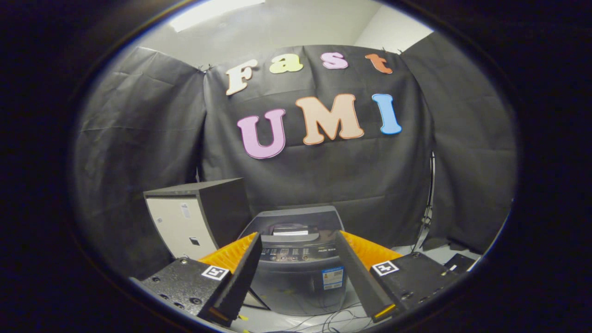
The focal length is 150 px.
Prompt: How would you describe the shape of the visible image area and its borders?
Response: The scene appears within a rounded, fisheye-like view surrounded by black borders.

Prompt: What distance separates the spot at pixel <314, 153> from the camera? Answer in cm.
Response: Its depth is about 94.9 cm.

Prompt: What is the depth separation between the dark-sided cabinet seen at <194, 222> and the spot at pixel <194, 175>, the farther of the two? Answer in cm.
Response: Roughly 59.8 cm.

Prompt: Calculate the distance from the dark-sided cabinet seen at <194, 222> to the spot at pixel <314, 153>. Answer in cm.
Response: ~78.5 cm

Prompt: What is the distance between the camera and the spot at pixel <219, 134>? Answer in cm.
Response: That's 101.1 cm.

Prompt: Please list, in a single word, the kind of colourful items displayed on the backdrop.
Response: Letters

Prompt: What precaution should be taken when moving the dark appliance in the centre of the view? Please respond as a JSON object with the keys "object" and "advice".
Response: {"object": "dark appliance", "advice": "Check that the cables on the floor near it are clear before moving it, and keep it upright."}

